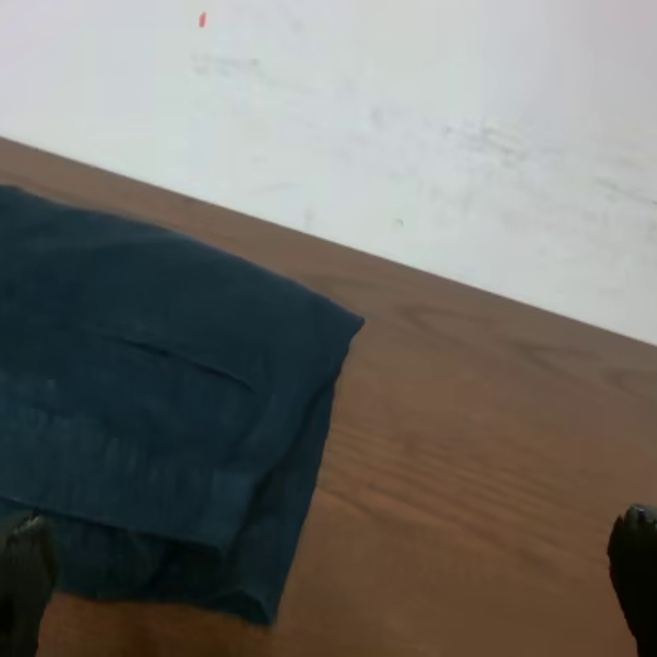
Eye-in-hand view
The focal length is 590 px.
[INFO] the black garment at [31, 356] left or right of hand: left
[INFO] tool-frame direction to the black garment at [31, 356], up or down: down
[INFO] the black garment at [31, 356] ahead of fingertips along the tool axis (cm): 17.6
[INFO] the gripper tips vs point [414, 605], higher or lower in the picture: higher
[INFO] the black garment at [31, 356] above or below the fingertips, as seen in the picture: above
